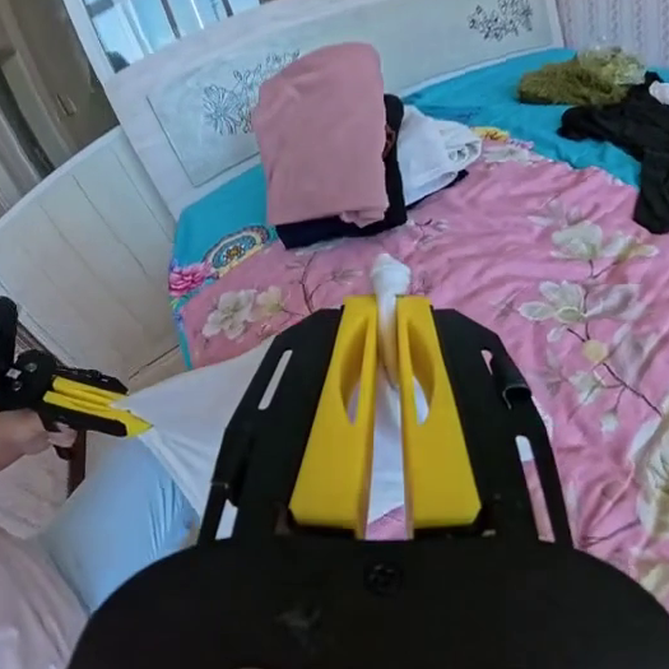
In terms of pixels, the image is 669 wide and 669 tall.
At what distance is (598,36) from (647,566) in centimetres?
226.2

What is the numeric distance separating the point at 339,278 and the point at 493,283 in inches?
11.42

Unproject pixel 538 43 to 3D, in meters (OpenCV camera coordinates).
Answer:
(1.035, -1.524, 1.271)

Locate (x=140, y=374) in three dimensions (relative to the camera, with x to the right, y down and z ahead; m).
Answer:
(-1.093, 0.237, 1.879)

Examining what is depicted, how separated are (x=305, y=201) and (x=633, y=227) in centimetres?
63.9

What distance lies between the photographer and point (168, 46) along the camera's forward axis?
93.9cm

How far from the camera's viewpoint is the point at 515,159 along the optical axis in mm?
741

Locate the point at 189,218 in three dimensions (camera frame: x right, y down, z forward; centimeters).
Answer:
(-52.2, -39.3, 117.3)

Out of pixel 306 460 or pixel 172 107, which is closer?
pixel 306 460

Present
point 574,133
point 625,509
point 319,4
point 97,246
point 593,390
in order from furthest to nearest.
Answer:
point 97,246
point 319,4
point 574,133
point 593,390
point 625,509

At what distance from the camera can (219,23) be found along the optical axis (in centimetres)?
94.6

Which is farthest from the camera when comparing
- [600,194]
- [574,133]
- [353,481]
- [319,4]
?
[319,4]

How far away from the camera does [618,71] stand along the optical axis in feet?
2.495

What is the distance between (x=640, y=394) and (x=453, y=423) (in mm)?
459

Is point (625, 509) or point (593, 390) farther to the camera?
point (593, 390)

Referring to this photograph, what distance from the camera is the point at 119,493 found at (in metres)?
0.517

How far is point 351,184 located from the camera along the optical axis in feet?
2.054

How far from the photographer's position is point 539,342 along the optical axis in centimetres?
45.6

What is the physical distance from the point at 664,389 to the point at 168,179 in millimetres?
1495

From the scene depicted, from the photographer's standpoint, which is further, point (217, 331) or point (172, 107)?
point (172, 107)

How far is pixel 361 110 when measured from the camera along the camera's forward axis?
0.599 metres

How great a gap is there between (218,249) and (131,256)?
773mm

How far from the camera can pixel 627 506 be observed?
0.283m
